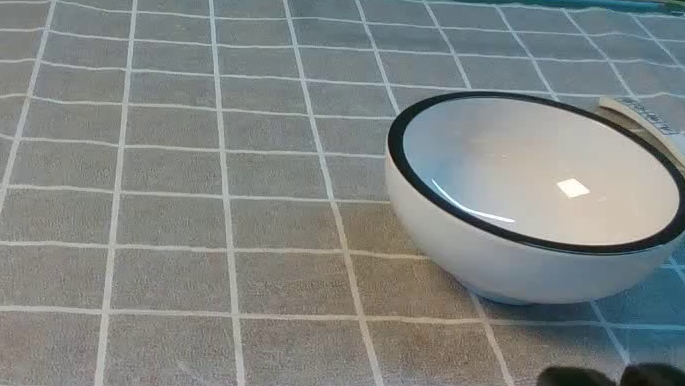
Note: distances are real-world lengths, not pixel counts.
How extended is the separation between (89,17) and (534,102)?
27.0 cm

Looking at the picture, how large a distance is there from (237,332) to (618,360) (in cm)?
14.3

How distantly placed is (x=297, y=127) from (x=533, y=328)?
161mm

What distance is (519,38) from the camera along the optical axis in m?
0.586

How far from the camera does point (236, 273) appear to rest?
1.156 feet

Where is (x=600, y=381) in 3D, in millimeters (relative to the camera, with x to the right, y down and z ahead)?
(31, 23, 112)

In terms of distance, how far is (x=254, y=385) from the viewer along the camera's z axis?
0.306 meters

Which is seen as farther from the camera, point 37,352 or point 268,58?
point 268,58

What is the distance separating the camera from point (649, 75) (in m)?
0.566

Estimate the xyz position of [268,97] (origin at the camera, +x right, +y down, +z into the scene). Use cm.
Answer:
(-3.9, -5.0, 47.4)

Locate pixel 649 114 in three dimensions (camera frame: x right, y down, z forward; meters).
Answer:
(0.166, -0.043, 0.512)

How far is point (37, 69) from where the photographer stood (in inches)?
18.16

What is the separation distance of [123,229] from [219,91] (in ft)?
0.430

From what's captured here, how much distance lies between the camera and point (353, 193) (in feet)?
1.351

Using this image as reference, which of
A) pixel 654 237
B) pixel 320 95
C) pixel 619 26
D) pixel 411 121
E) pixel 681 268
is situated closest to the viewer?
pixel 654 237

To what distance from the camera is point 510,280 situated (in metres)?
0.325

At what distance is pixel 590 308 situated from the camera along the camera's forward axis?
0.371 meters

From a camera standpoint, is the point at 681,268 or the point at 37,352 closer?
the point at 37,352

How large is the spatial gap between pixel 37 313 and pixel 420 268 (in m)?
0.153

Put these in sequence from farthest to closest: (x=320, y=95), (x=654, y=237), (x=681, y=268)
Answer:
(x=320, y=95), (x=681, y=268), (x=654, y=237)

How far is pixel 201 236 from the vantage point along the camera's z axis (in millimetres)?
368

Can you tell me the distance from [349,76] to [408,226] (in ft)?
0.602

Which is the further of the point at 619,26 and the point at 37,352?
the point at 619,26
